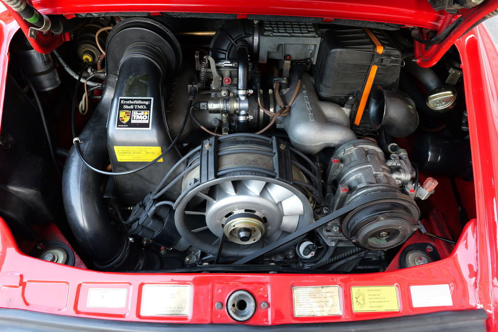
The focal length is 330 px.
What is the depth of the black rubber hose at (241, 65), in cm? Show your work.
Edges: (242, 41), (242, 96)
Real size ≈ 12.5 cm
Size in pixels = 96 − 41 = 55 px
Depth = focal length × real size / size in pixels = 330 × 12.5 / 55 = 75.0 cm
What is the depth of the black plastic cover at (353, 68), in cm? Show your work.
Edges: (315, 64), (401, 64)
Real size ≈ 21.4 cm
Size in pixels = 401 − 315 = 86 px
Depth = focal length × real size / size in pixels = 330 × 21.4 / 86 = 82.1 cm
